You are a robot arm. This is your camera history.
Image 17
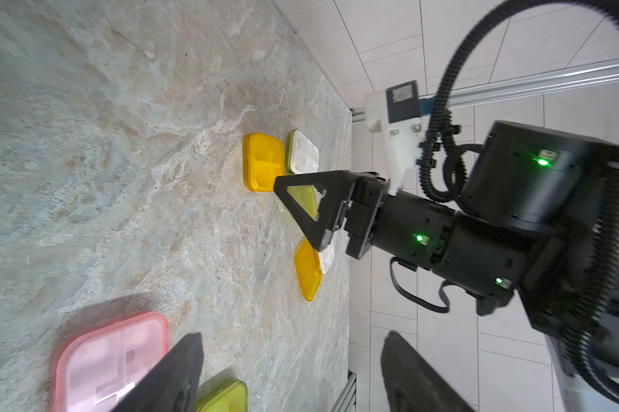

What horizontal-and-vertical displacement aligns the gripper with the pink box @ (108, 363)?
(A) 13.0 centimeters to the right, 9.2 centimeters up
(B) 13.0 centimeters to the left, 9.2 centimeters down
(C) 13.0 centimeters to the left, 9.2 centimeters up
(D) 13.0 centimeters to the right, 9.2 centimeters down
(B) 13.0 centimeters to the left, 9.2 centimeters down
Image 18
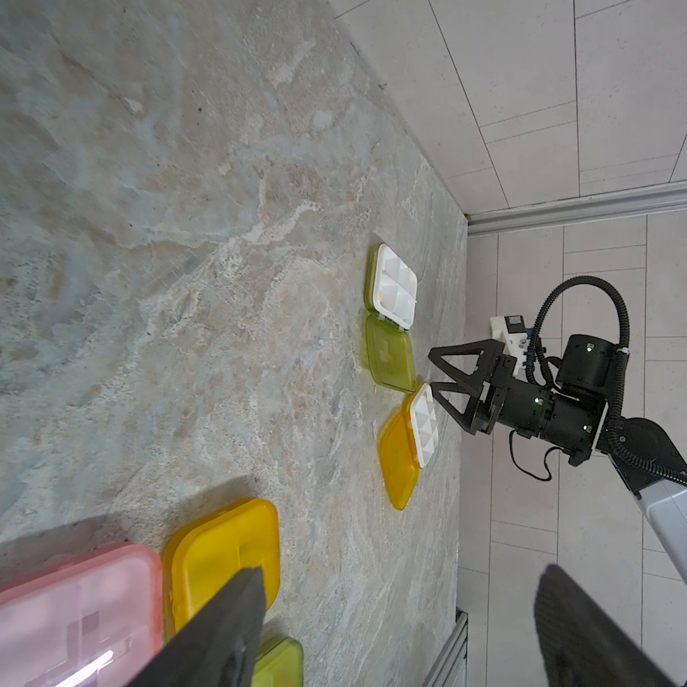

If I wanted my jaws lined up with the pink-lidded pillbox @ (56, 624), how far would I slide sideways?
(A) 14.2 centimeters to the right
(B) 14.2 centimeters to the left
(B) 14.2 centimeters to the left
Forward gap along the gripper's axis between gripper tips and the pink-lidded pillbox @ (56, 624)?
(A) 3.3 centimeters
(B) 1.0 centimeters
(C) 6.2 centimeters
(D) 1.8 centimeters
(A) 3.3 centimeters
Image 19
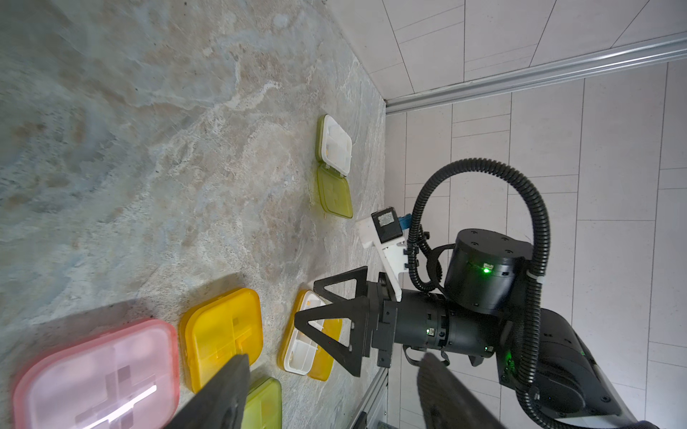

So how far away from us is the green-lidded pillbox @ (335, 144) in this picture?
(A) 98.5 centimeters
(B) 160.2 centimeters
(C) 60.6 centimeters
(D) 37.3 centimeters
(D) 37.3 centimeters
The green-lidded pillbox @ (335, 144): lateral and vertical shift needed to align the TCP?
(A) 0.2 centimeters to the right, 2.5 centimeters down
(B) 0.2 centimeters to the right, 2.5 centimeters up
(B) 0.2 centimeters to the right, 2.5 centimeters up
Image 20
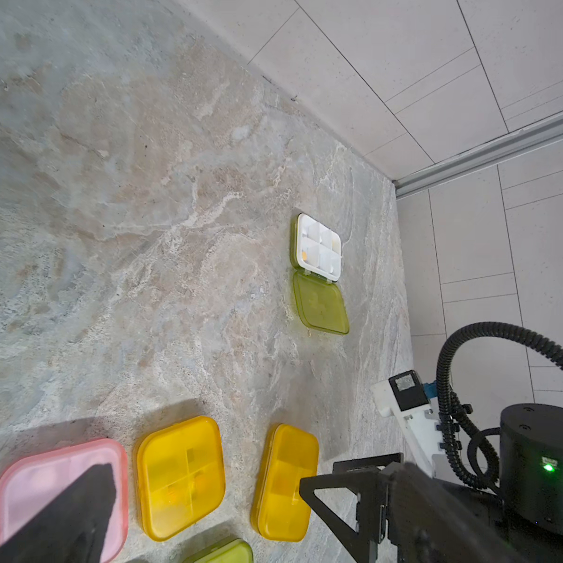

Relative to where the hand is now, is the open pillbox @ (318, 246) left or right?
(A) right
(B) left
(A) right
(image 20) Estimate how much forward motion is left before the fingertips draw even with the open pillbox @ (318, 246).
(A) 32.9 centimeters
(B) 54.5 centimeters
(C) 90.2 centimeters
(A) 32.9 centimeters
